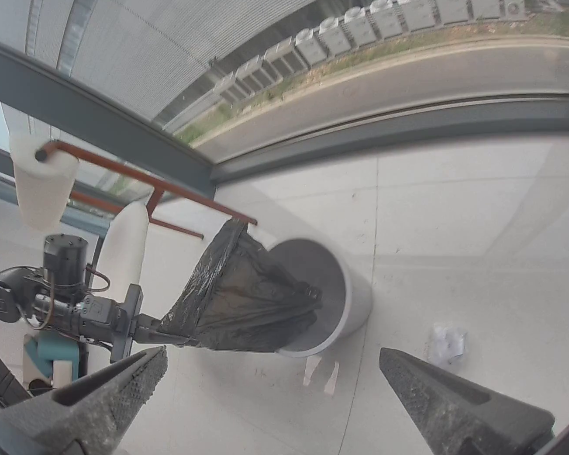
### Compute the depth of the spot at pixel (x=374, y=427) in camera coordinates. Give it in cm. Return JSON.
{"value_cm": 41}

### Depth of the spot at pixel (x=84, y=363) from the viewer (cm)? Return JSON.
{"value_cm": 192}

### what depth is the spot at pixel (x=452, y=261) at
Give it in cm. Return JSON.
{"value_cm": 45}

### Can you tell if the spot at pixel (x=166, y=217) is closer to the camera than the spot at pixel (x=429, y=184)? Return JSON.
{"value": false}

